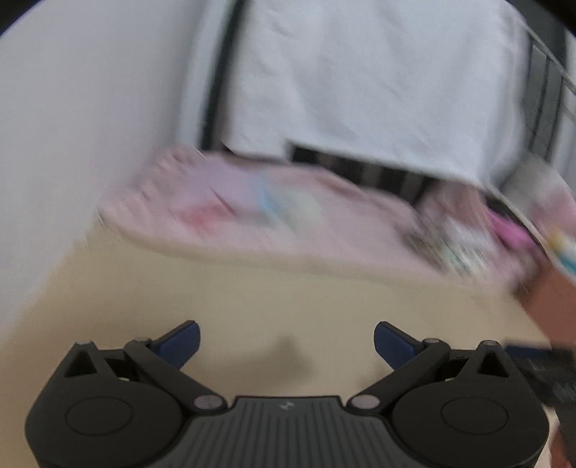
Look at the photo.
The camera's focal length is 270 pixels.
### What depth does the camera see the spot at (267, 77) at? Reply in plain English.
The depth is 432 mm.

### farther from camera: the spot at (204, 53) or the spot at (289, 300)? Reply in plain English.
It's the spot at (204, 53).

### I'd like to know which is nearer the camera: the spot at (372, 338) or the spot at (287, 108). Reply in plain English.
The spot at (372, 338) is closest.

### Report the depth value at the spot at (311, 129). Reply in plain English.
Close to 519 mm.

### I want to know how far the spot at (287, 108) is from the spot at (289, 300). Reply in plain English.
Around 391 mm, point to point.

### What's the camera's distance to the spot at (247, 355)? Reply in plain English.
It's 214 mm away.

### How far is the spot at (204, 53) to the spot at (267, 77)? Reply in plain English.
approx 269 mm

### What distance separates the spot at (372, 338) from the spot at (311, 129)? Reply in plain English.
That's roughly 443 mm.

